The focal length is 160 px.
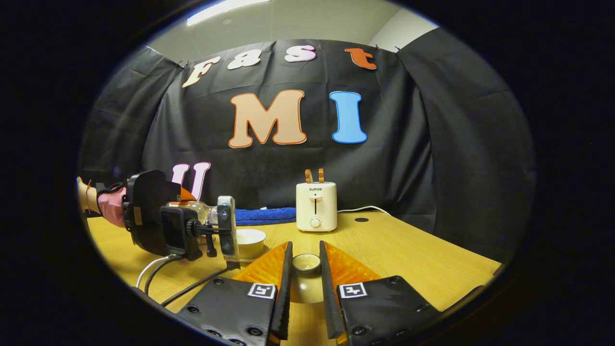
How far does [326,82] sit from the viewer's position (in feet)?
2.30

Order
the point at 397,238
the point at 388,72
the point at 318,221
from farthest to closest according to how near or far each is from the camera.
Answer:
the point at 388,72 → the point at 318,221 → the point at 397,238

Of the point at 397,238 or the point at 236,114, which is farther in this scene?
the point at 236,114

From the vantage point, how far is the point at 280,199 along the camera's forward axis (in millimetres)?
740

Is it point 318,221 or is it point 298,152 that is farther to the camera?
point 298,152

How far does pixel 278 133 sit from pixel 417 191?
73.6 cm

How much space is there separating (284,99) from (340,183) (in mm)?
558

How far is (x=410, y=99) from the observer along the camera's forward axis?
0.61 m

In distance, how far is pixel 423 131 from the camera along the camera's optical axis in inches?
22.57

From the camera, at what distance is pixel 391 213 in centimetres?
65.7

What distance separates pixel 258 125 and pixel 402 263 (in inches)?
31.55

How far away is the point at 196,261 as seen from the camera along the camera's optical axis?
0.20 m

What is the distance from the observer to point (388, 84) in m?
0.66

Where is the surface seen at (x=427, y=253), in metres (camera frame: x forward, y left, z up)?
(0.211, -0.248, -0.179)

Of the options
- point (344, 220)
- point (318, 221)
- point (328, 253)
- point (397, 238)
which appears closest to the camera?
point (328, 253)

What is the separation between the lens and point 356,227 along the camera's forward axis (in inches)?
19.05

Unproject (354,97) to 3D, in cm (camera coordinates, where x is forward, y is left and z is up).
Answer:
(68.4, -24.2, 47.1)

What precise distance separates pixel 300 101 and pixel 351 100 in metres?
0.27

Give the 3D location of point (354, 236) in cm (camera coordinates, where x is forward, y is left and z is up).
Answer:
(39.4, -13.1, -19.1)

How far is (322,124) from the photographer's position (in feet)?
2.29

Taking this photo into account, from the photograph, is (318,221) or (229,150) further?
(229,150)

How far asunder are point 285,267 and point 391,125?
76.8 cm

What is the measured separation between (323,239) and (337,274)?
336 mm
